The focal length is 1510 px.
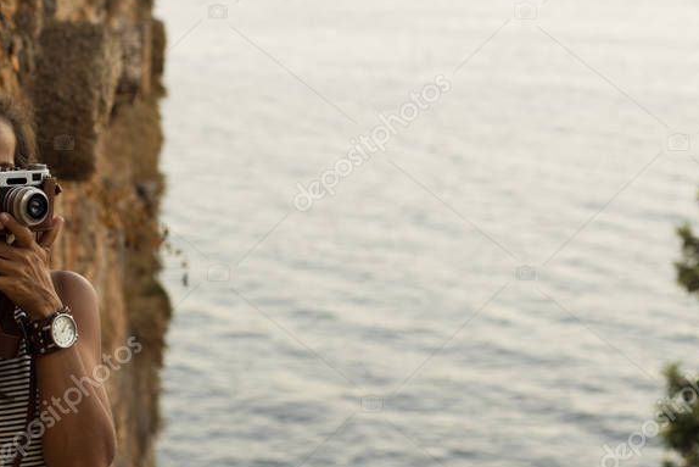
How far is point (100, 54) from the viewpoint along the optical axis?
266 inches

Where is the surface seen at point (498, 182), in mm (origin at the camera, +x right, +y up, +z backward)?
(4622, 1588, -47069)

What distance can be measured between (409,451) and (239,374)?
4.24 meters

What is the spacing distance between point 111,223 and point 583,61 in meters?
59.8

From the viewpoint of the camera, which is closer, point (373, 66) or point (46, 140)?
point (46, 140)

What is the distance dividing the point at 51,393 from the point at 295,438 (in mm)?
25975

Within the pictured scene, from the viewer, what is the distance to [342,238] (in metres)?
41.0

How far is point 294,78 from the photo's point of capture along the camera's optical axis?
211 ft

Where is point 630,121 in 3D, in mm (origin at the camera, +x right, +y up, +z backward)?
(10471, 4185, -56761)

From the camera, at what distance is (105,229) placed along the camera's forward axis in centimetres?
948

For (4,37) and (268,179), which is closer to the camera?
(4,37)

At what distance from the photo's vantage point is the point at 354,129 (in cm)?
5197

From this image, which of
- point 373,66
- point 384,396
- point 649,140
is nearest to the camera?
point 384,396

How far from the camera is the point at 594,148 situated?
169 feet

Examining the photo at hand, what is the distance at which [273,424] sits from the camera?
1162 inches

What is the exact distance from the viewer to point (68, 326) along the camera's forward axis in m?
3.29

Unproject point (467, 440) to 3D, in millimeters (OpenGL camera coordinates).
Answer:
(2270, -4003, -29428)

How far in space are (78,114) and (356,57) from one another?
2423 inches

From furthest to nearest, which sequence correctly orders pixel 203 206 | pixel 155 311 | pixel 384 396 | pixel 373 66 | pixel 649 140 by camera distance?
pixel 373 66
pixel 649 140
pixel 203 206
pixel 384 396
pixel 155 311

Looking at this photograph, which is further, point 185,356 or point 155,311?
point 185,356

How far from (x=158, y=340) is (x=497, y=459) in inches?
672

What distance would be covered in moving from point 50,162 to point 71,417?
3.80 m

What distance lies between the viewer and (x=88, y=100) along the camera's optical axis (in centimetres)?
672
